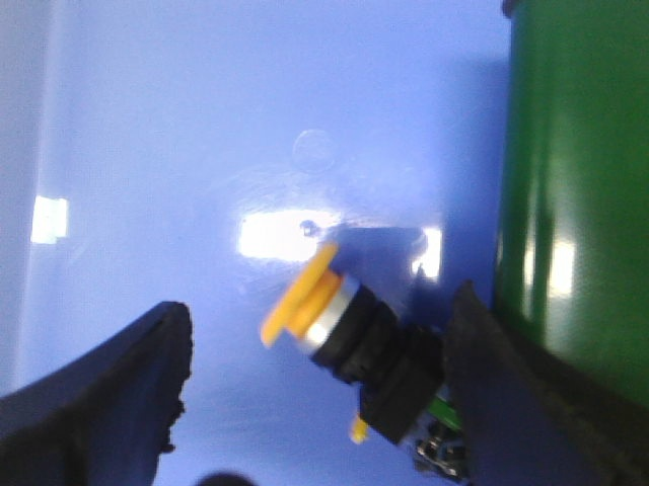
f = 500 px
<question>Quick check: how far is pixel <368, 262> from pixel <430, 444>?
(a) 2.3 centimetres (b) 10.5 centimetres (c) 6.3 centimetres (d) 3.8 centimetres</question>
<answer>(c)</answer>
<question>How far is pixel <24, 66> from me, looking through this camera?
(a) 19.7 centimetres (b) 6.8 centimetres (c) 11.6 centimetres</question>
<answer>(a)</answer>
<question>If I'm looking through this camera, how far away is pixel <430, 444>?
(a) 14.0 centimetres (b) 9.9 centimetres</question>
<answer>(a)</answer>
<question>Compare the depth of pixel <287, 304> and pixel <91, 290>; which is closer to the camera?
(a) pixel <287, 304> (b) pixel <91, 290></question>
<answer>(a)</answer>
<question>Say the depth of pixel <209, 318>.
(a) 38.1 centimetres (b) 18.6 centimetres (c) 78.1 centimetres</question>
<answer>(b)</answer>
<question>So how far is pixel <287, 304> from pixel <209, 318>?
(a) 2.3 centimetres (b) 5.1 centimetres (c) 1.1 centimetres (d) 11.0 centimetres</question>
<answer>(b)</answer>
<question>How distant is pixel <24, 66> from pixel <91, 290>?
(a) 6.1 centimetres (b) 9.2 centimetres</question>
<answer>(b)</answer>
